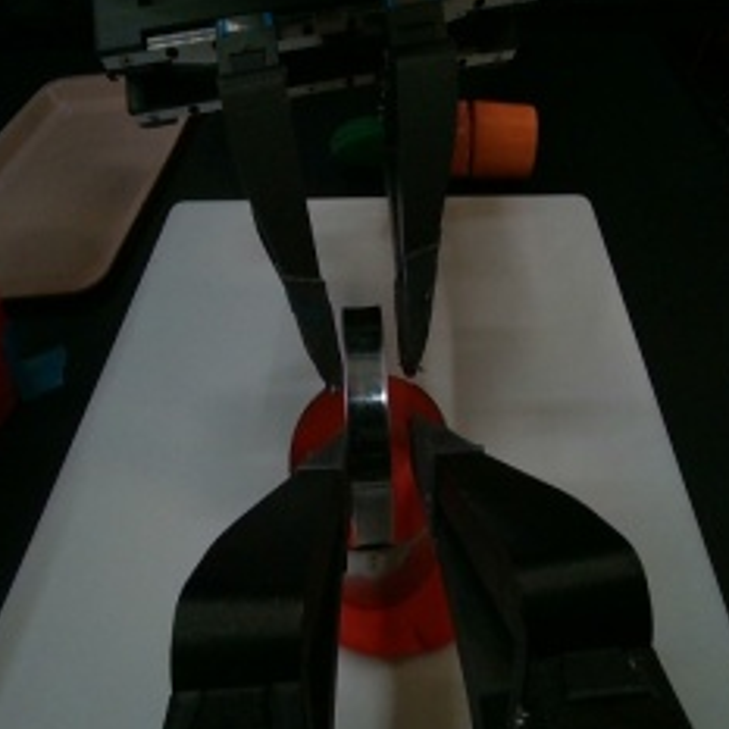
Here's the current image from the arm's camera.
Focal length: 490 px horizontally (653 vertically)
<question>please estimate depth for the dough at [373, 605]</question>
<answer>158 mm.</answer>
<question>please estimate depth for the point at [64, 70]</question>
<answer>451 mm.</answer>
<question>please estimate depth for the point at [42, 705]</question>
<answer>163 mm.</answer>
